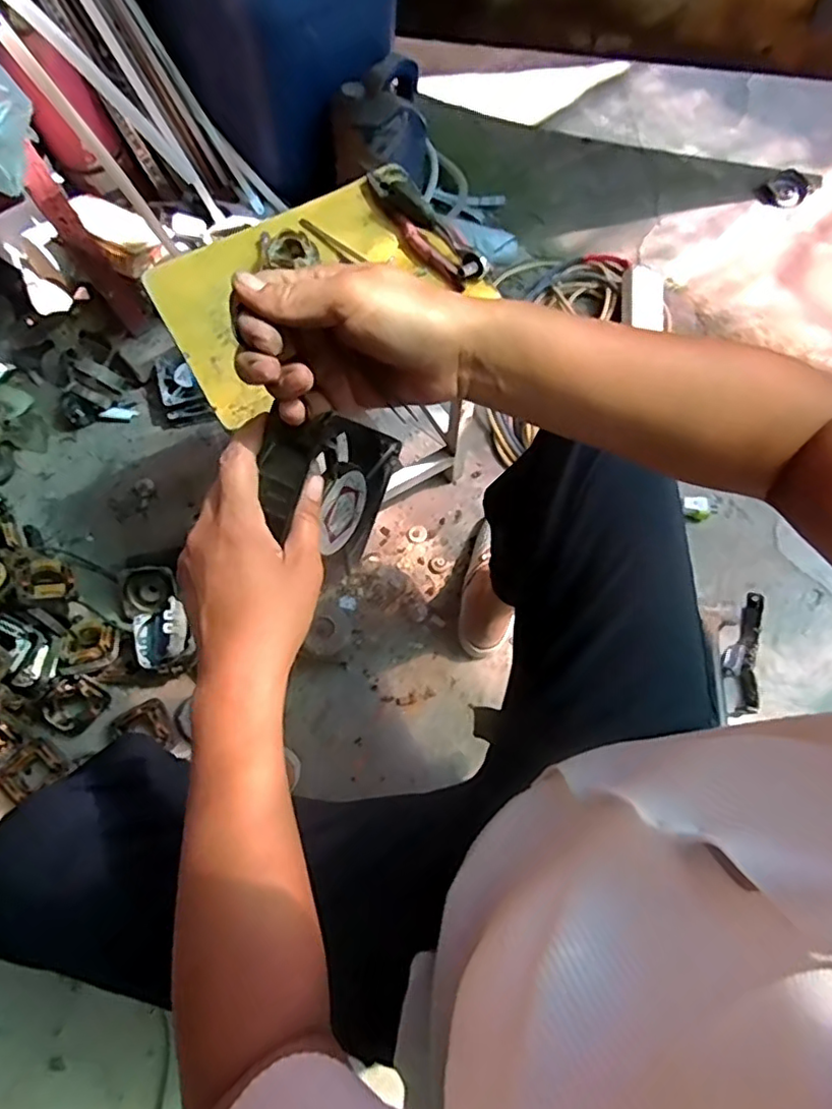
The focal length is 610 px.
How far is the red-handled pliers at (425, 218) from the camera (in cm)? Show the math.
Edges: (370, 171), (475, 284)
Actual size parallel to the image plane ≈ 17.2 cm
Size in the image = sqrt((475 - 370)^2 + (284 - 171)^2) = 154 px
Depth = focal length * actual size / size in the image = 610 * 17.2 / 154 = 68.1 cm
